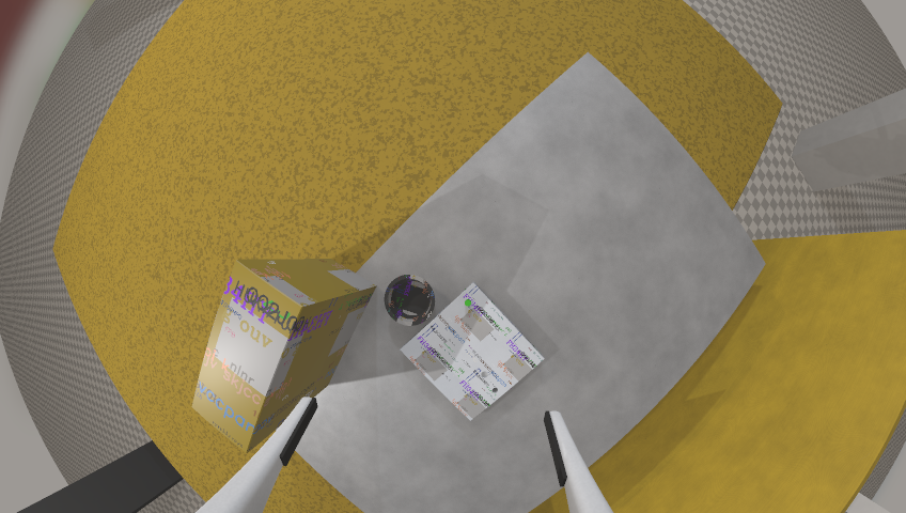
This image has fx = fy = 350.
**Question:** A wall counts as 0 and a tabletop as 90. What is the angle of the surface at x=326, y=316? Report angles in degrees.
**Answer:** 0°.

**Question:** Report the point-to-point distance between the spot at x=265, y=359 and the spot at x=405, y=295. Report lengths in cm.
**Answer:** 20.6 centimetres.

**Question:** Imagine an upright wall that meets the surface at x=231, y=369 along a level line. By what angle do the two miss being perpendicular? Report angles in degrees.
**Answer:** 0°.

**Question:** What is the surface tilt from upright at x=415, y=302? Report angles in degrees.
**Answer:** 90°.

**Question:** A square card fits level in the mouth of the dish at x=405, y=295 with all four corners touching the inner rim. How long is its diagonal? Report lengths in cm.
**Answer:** 5.0 centimetres.

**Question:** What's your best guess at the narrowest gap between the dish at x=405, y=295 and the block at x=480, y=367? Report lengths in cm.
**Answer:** 0.5 centimetres.

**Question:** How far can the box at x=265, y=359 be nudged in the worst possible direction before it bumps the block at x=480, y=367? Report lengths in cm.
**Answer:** 6.3 centimetres.

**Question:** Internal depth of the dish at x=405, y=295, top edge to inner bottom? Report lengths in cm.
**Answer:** 2.0 centimetres.

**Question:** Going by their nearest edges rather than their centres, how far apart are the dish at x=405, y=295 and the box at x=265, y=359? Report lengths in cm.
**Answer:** 1.7 centimetres.

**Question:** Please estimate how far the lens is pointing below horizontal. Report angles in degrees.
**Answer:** 86°.

